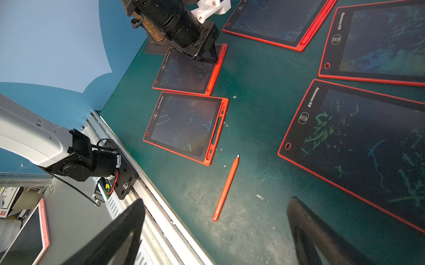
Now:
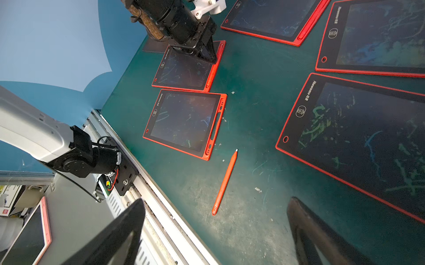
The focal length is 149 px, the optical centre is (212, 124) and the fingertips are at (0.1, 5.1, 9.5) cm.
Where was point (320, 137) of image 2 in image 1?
[323, 144]
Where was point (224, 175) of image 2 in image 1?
[226, 181]
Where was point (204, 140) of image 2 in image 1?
[205, 145]
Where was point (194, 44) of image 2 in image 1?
[196, 52]
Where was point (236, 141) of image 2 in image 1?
[237, 147]
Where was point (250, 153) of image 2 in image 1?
[252, 159]
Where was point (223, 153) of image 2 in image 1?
[224, 158]
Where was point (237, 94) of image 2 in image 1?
[239, 99]
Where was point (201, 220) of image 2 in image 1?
[201, 226]
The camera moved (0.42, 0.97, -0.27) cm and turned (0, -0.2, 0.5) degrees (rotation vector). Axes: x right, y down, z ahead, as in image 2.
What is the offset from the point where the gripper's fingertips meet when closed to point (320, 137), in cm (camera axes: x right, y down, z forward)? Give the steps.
Match in image 1: (323, 144)
Lens distortion: small
Without the rotation = (323, 144) rotated by (0, 0.2, -0.5) degrees = (324, 143)
Disparity in y = 143 - 137 = 6 px, too small to triangulate
Depth ≈ 23.7 cm
Right of the camera = (x - centre x) × depth / focal length = (320 - 212) × 23.7 / 149 = 17.2 cm
Down from the camera = (y - centre y) × depth / focal length = (137 - 124) × 23.7 / 149 = 2.1 cm
Offset = (right, down, depth) - fingertips = (17.2, 2.1, 23.7) - (0.1, 5.1, 9.5) = (17.1, -3.0, 14.2) cm
Between the fingers? no
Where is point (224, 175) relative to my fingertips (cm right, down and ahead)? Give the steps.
Match in image 1: (226, 181)
Lens distortion: small
Without the rotation = (226, 181) rotated by (0, 0.2, -0.5) degrees = (227, 181)
Disparity in y = 181 - 175 = 6 px, too small to triangulate
Depth ≈ 28.8 cm
Right of the camera ≈ 2.4 cm
Down from the camera ≈ 9.3 cm
Offset = (right, down, depth) - fingertips = (2.4, 9.3, 28.8) - (0.1, 5.1, 9.5) = (2.3, 4.2, 19.3) cm
Between the fingers? no
